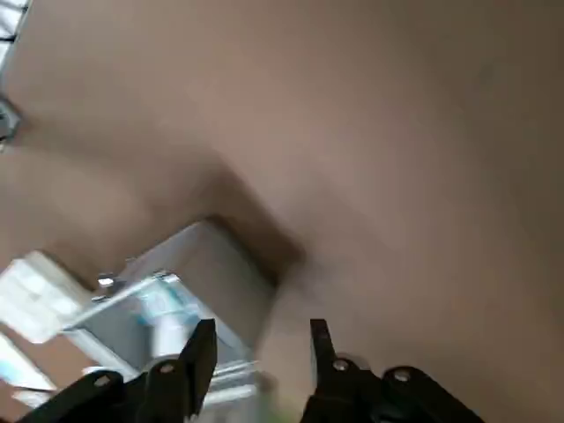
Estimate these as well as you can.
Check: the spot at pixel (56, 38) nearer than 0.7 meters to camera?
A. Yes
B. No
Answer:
A
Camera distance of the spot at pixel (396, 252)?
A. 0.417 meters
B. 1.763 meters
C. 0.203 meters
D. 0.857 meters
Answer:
A
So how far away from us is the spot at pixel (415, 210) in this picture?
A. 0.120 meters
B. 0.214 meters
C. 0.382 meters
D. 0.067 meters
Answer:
C
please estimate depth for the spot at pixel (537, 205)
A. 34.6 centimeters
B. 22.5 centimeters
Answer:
A
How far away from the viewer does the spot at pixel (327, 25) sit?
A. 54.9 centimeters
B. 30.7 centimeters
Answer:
B
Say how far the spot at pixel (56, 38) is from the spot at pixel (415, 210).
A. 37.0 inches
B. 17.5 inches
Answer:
B
